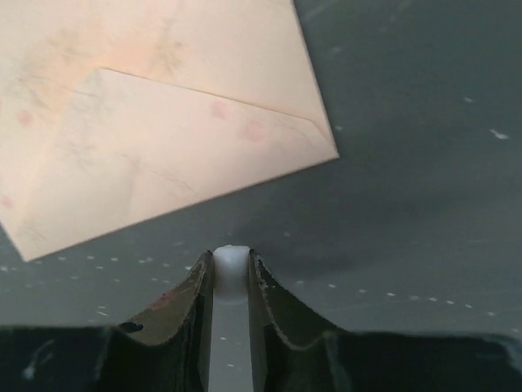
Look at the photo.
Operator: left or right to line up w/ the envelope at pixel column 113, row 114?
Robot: Hmm, left.
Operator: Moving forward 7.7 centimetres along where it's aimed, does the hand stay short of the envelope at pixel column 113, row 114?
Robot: no
